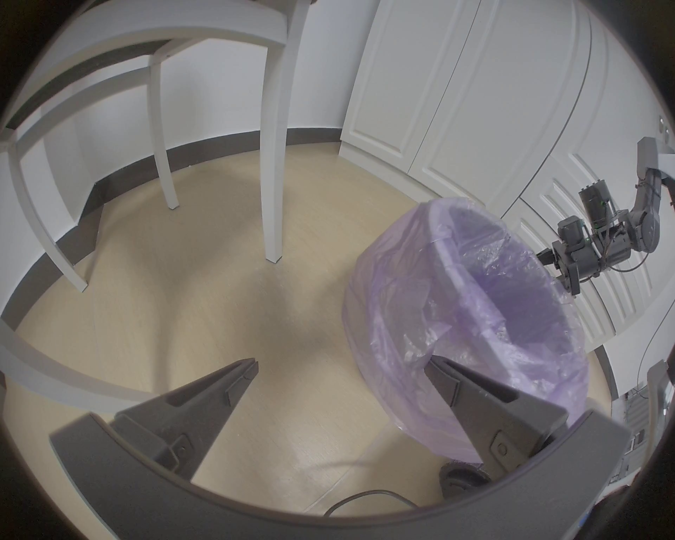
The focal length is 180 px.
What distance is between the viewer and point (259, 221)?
0.431m

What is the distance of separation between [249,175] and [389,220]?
514 mm

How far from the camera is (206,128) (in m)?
0.489

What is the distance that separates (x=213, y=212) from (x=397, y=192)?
2.296ft

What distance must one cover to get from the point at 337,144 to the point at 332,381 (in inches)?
48.42

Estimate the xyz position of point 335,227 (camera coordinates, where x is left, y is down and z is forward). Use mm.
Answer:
(2, -118, 480)

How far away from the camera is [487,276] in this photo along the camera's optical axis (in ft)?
0.731

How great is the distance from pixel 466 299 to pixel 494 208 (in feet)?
2.234

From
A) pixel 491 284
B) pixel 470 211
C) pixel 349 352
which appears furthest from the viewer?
pixel 349 352

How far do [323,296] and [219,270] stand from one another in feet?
0.701

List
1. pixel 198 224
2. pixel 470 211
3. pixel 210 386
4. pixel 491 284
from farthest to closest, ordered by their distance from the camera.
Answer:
pixel 198 224 → pixel 491 284 → pixel 470 211 → pixel 210 386

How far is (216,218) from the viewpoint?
40.5 cm

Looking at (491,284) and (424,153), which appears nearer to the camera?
(491,284)

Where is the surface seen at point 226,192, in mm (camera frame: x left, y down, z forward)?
(335, -243, 479)

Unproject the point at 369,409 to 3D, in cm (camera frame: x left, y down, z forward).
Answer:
(-5.1, 21.4, 23.9)

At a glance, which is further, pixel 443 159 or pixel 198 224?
pixel 443 159

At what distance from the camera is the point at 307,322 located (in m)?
0.307

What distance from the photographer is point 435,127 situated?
0.498 m

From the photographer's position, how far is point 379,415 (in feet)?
0.769

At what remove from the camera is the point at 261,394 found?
0.220 m

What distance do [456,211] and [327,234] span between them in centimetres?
32.0

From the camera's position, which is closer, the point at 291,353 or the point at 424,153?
the point at 291,353

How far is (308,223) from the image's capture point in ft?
1.530
